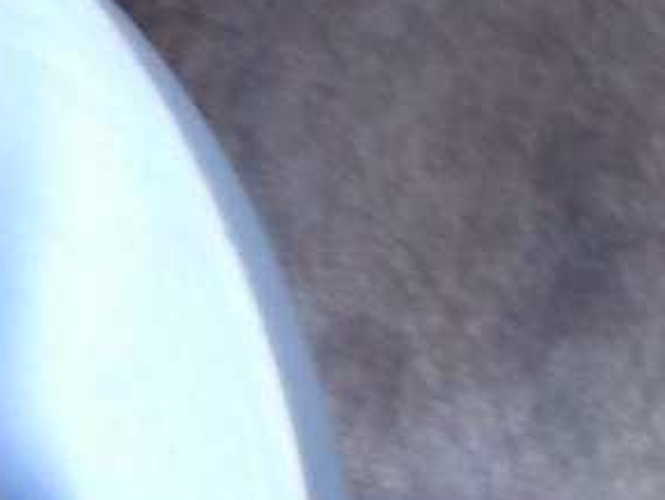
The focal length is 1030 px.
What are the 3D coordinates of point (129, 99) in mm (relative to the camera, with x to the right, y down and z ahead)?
(-19, -14, 99)

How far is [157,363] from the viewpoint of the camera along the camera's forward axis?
0.468 feet

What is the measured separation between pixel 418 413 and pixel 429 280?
0.100 ft

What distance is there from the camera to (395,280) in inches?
9.47

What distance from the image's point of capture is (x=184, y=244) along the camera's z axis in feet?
0.43

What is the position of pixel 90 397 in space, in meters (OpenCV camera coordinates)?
(-0.037, 0.022, 0.156)

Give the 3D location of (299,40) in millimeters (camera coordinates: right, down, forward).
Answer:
(-8, -53, 268)

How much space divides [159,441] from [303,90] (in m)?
0.14

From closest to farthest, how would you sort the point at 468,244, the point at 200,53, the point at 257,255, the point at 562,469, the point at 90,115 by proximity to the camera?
the point at 257,255 → the point at 90,115 → the point at 562,469 → the point at 468,244 → the point at 200,53

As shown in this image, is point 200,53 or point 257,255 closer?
point 257,255

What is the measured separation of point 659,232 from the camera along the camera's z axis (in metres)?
0.20

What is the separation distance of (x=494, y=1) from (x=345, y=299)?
0.07 m

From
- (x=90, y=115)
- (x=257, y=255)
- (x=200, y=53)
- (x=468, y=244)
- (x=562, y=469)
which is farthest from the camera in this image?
(x=200, y=53)

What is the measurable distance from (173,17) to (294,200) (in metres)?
0.07

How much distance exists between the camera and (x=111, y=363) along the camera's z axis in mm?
151

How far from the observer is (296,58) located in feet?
0.88

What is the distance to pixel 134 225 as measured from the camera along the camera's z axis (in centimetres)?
14.1

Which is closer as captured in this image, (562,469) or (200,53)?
(562,469)

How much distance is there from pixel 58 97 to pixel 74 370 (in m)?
0.04

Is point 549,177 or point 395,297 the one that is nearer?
point 549,177

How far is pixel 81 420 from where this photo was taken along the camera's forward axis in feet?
0.52

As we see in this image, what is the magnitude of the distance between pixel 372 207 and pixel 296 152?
2.9 centimetres

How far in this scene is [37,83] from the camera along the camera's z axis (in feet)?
0.49
